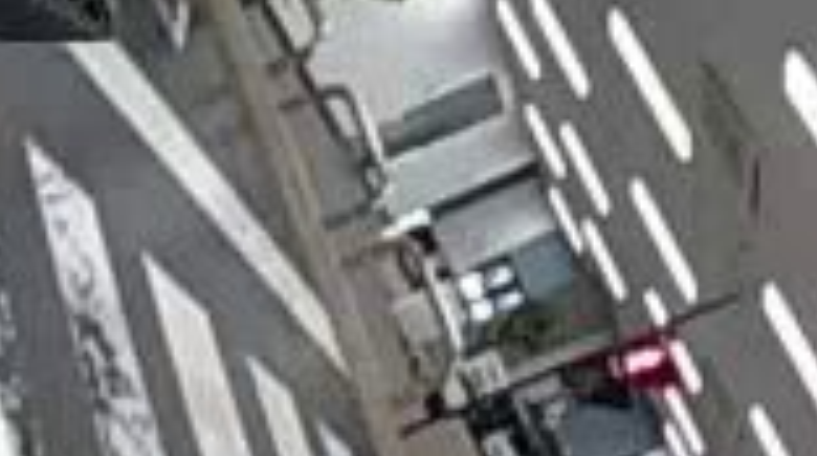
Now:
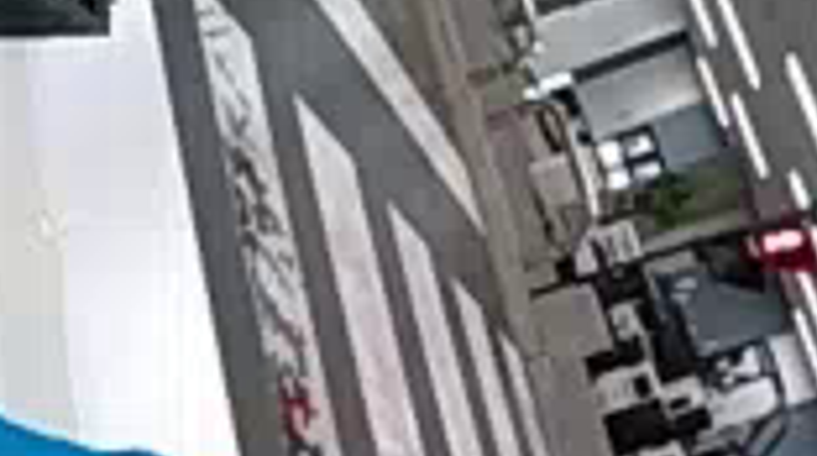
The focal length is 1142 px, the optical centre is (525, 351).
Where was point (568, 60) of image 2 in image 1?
[421, 198]
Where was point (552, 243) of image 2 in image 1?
[419, 380]
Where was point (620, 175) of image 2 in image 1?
[483, 306]
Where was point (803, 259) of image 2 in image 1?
[667, 375]
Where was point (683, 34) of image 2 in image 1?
[531, 166]
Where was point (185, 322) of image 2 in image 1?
out of view
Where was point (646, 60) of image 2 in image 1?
[498, 194]
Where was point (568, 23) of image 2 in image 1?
[418, 163]
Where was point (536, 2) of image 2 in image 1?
[385, 145]
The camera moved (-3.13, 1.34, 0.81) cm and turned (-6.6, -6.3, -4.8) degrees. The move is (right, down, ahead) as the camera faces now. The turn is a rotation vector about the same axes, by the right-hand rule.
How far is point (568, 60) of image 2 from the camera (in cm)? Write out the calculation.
Same point in image 1: (421, 198)
Lens distortion: small
Corrected for the turn = (421, 198) rotated by (6.6, 6.3, 4.8) degrees = (565, 59)
Disparity in x = 565 - 568 = -3 px, too small to triangulate
Depth by eye ≈ 795.7 cm
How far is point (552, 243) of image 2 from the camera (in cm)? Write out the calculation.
Same point in image 1: (419, 380)
Lens distortion: small
Corrected for the turn = (419, 380) rotated by (6.6, 6.3, 4.8) degrees = (548, 245)
Disparity in x = 548 - 552 = -4 px, too small to triangulate
Depth by eye ≈ 793.5 cm
